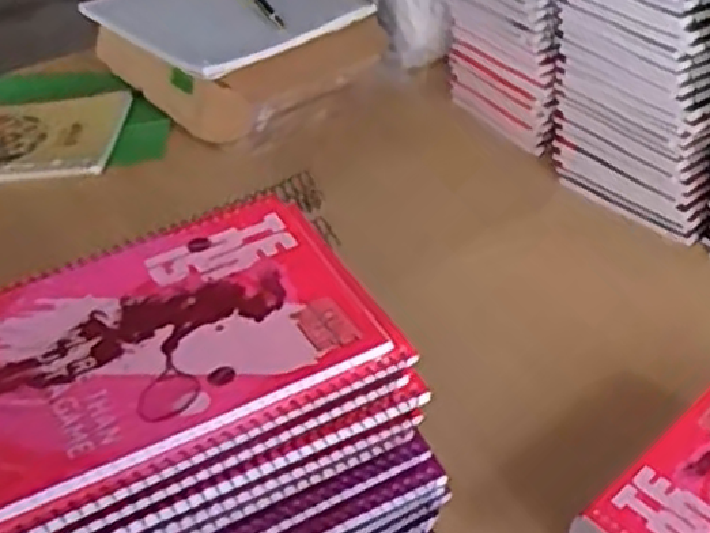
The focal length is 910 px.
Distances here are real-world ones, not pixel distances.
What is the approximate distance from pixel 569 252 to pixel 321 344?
39.5 cm

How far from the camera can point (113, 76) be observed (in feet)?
3.685

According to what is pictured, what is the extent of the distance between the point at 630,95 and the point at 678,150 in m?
0.070

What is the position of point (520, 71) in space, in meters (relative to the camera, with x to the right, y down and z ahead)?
(0.165, -0.196, 0.883)

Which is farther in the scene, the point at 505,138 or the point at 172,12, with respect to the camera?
the point at 172,12

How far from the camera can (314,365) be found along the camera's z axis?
0.439m

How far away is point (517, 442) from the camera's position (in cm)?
61.9

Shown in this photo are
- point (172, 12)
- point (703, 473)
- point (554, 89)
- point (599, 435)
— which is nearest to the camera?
point (703, 473)

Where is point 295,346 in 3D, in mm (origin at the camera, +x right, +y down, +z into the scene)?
(-26, 37, 457)

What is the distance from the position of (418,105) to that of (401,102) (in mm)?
19

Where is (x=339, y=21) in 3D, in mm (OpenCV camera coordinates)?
(-17, -275, 1006)

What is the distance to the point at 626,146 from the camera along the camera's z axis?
2.591ft

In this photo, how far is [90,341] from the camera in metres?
0.475

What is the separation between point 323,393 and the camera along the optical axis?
0.438m

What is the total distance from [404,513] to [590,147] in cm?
46.8

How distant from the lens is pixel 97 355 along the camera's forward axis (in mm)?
466

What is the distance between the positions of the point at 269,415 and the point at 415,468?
0.090m

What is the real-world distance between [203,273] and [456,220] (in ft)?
1.212

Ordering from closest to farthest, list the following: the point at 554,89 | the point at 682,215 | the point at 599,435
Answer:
the point at 599,435 → the point at 682,215 → the point at 554,89

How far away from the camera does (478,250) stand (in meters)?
0.794

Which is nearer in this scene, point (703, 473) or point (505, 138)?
point (703, 473)

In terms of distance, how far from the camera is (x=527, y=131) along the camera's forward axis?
921mm

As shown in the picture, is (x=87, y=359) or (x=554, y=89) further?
(x=554, y=89)
